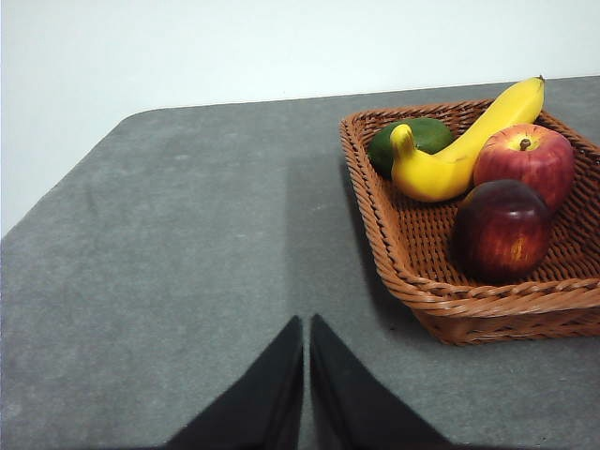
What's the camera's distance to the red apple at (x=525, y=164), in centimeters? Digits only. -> 30.2
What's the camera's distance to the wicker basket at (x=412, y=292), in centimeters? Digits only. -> 21.2
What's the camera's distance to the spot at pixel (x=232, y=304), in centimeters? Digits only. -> 30.0
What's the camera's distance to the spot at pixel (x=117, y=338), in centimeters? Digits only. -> 28.0
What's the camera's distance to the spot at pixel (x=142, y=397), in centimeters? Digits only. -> 24.2
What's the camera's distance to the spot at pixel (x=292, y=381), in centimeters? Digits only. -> 9.4
